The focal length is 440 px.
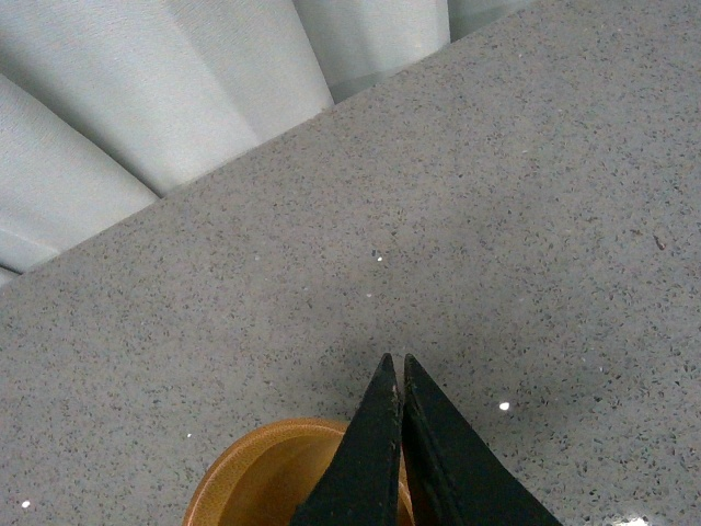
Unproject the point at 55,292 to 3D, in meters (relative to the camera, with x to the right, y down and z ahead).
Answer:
(-0.240, 0.019, 0.351)

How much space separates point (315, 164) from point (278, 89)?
6.0 centimetres

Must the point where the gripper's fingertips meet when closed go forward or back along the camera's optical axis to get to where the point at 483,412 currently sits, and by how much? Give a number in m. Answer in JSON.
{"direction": "forward", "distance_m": 0.147}

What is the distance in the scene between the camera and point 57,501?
0.288 metres

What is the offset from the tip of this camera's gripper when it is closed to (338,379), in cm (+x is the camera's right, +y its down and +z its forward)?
(-1.5, 4.7, 17.2)

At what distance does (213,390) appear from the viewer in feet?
0.950

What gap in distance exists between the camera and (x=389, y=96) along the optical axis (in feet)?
1.117

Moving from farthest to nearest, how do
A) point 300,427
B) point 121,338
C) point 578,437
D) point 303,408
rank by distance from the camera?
1. point 121,338
2. point 303,408
3. point 578,437
4. point 300,427

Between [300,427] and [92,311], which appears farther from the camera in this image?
[92,311]

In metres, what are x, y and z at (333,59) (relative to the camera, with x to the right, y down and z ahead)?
(-0.014, -0.170, 0.353)

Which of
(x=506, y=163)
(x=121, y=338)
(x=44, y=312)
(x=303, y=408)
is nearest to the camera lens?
(x=303, y=408)

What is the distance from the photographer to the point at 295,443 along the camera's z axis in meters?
0.164

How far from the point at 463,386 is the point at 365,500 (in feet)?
0.682

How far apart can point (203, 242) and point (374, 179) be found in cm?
13.8

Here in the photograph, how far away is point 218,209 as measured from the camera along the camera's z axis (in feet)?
1.117

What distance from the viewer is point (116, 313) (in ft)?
1.081

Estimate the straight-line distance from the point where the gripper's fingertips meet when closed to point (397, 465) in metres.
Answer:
0.032

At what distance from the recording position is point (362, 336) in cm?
27.9

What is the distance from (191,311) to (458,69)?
272 millimetres

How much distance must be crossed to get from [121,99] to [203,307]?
15.1cm

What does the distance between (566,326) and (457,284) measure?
6.7 cm

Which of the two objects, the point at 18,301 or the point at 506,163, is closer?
the point at 506,163

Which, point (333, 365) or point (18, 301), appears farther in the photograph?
point (18, 301)

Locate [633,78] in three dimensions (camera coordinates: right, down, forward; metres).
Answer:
(0.195, -0.131, 0.298)

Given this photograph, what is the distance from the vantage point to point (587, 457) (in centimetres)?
22.7

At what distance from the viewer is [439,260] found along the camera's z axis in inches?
11.21

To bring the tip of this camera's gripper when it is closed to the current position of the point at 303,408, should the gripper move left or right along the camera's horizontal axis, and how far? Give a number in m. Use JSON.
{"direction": "left", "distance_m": 0.037}
